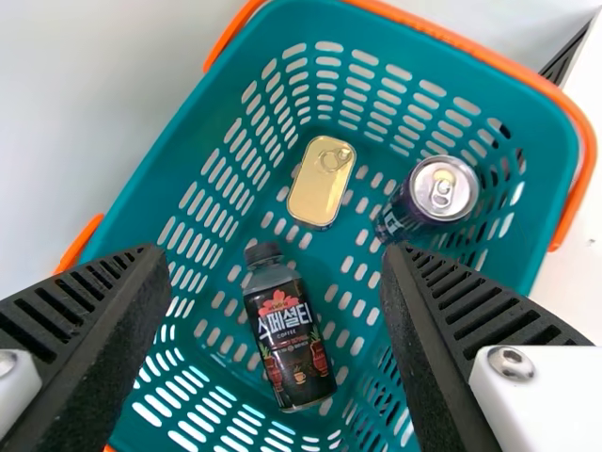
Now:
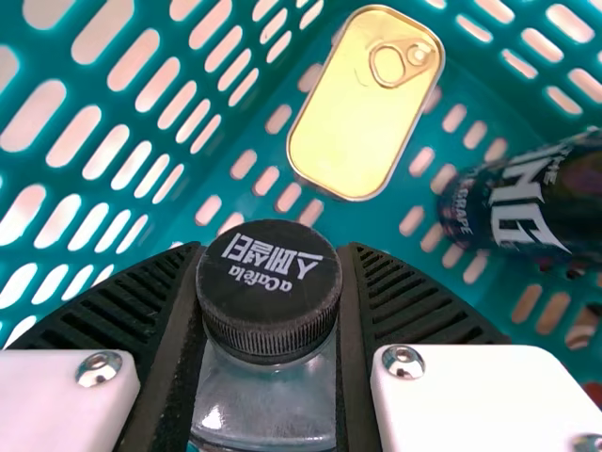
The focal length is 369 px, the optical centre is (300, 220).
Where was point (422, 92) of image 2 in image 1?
[348, 171]
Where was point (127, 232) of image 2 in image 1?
[214, 256]
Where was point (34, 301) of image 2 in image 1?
[180, 287]
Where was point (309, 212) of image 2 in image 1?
[304, 240]
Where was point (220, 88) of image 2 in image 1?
[253, 183]
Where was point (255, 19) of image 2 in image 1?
[265, 152]
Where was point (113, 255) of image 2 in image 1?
[208, 269]
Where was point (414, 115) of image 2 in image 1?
[345, 182]
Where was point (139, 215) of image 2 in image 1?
[220, 247]
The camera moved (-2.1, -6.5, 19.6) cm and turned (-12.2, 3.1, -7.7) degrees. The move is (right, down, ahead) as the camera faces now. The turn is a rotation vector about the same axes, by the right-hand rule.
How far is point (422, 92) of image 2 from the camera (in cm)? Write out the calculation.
In image 1: (348, 171)
Lens distortion: small
Without the rotation = (348, 171) rotated by (12.2, -3.1, 7.7) degrees = (342, 94)
Parallax in x = 342 − 422 = -80 px
Pixels from centre = 342 − 300 = 42 px
Depth = (focal length × move right − pixels from centre × move ahead) ÷ parallax = (369 × (-2.1) − 42 × 19.6) ÷ (-80) = (-774.9 − 823.2) ÷ (-80) = -1598.1 ÷ (-80) = 20.0 cm
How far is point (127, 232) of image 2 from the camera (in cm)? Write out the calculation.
In image 1: (214, 256)
Lens distortion: small
Without the rotation = (214, 256) rotated by (12.2, -3.1, 7.7) degrees = (193, 164)
Parallax in y = 164 − 232 = -68 px
Pixels from centre = 164 − 220 = -56 px
Depth = (focal length × move down − pixels from centre × move ahead) ÷ parallax = (369 × (-6.5) − (-56) × 19.6) ÷ (-68) = (-2398.5 − (-1097.6)) ÷ (-68) = -1300.9 ÷ (-68) = 19.1 cm
